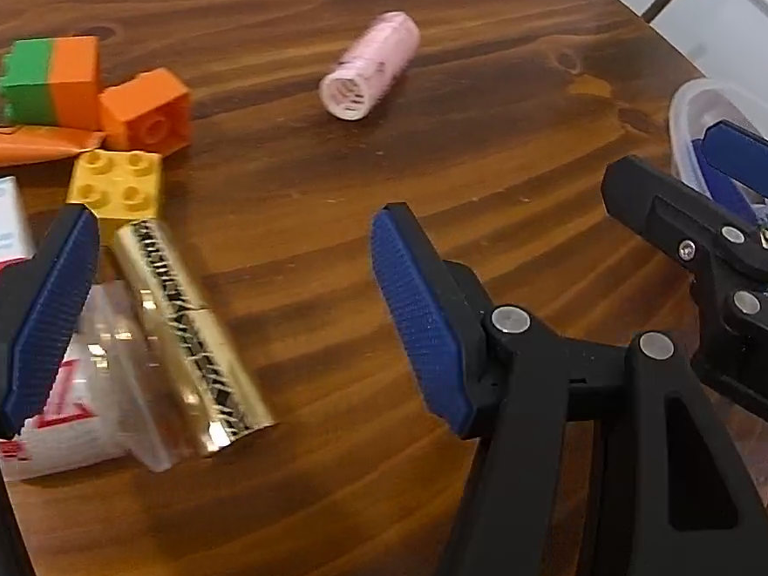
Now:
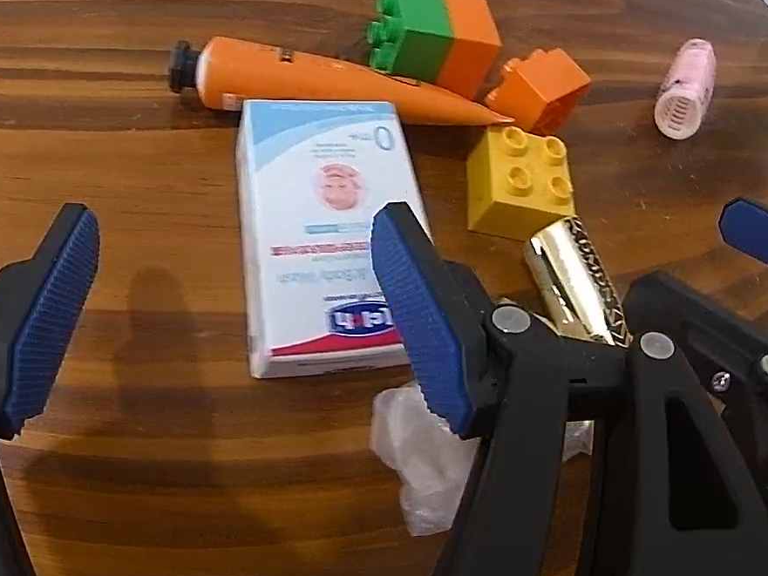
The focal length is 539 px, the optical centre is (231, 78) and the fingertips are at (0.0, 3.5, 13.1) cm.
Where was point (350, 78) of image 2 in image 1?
out of view
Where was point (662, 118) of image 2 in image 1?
[335, 102]
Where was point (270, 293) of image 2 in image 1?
out of view
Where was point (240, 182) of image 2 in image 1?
out of view
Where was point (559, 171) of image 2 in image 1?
[142, 180]
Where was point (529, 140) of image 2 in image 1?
[111, 158]
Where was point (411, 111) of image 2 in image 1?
[1, 155]
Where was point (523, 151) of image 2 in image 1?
[105, 168]
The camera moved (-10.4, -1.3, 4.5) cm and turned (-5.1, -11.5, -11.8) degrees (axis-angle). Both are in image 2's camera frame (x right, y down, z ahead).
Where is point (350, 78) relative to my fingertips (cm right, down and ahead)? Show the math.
Match in image 1: out of view, so can't triangulate
Depth: about 16.5 cm
Right of the camera = (x - centre x) * depth / focal length = (350 - 231) * 16.5 / 539 = 3.6 cm
Down from the camera = (y - centre y) * depth / focal length = (78 - 78) * 16.5 / 539 = 0.0 cm
Offset = (right, down, depth) - fingertips = (3.6, 0.0, 16.5) - (0.0, 3.5, 13.1) = (3.6, -3.5, 3.4) cm
Between the fingers? no
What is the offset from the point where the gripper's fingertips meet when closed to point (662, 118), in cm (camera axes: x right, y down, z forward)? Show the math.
Match in image 1: (335, 102)
Lens distortion: too large to triangulate
Depth: about 18.6 cm
Right of the camera: about 19.6 cm
Down from the camera: about 1.8 cm
Offset = (right, down, depth) - fingertips = (19.6, 1.8, 18.6) - (0.0, 3.5, 13.1) = (19.6, -1.7, 5.5) cm
Between the fingers? no
